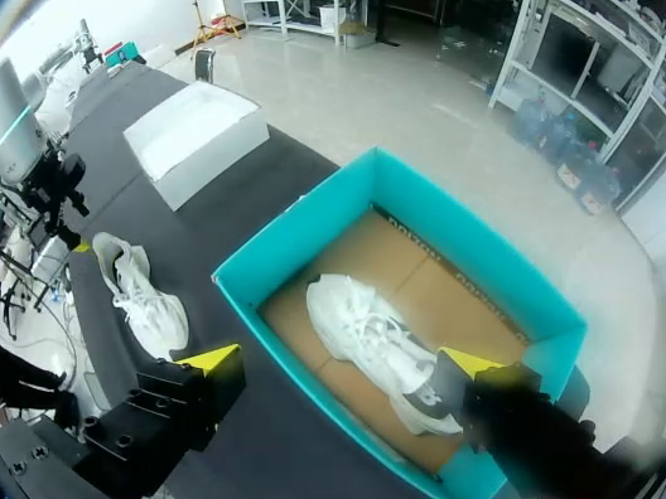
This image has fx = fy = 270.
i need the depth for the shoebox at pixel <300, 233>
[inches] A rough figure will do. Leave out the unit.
15
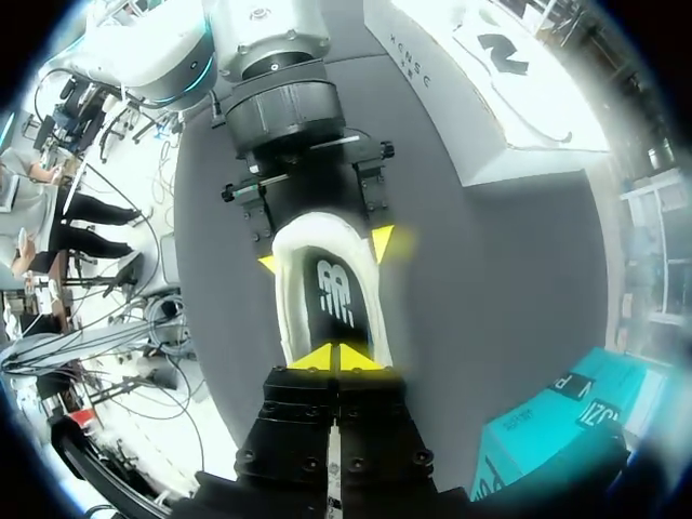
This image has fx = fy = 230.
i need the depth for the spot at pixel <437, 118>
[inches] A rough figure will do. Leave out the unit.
9
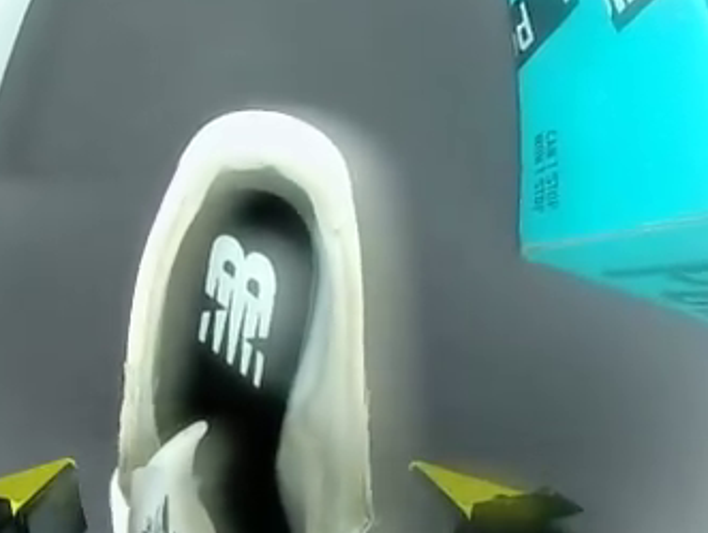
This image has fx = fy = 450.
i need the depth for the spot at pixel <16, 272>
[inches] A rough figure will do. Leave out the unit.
7
